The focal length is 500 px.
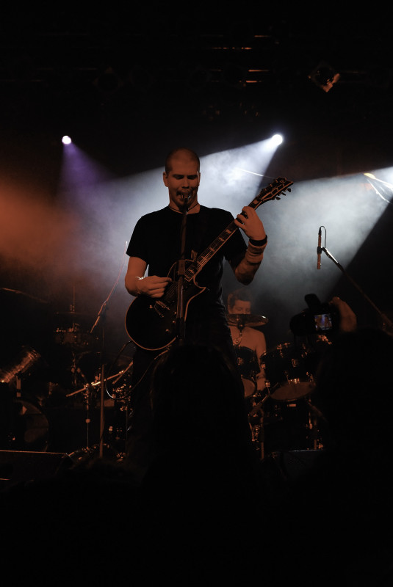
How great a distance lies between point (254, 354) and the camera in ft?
20.1

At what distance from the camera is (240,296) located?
7.07 meters

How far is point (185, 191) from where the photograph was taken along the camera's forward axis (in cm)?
345

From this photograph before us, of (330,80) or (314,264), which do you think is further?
(314,264)

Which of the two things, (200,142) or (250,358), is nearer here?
(250,358)

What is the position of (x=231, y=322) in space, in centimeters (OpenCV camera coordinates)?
(45, 37, 632)

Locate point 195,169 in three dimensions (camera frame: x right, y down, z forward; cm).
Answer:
(-1, -89, 358)

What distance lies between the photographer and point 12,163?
7223 mm

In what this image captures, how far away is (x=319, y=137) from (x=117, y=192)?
3.13 meters

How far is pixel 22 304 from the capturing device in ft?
24.1

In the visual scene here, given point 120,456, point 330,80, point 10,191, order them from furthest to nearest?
point 10,191 > point 330,80 > point 120,456

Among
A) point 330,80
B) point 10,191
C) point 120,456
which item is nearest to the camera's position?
point 120,456

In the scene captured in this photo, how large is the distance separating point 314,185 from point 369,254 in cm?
137

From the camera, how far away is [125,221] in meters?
7.57

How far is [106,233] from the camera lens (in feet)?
24.8

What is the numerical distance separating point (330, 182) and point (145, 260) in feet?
16.2

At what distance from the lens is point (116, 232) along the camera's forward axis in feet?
24.8

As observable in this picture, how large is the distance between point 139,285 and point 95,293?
14.6ft

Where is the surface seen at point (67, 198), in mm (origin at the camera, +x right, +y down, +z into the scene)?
(-1909, -1412, 7410)

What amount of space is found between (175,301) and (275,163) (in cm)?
489

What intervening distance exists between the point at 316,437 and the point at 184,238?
12.6ft

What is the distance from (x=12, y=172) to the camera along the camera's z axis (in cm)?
725
